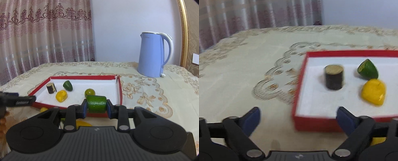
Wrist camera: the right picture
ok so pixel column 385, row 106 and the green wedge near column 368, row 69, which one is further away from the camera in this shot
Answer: The farther one is the green wedge near column 368, row 69.
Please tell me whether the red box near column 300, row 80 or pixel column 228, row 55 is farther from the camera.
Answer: Pixel column 228, row 55.
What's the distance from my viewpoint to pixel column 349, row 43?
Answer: About 440 mm.
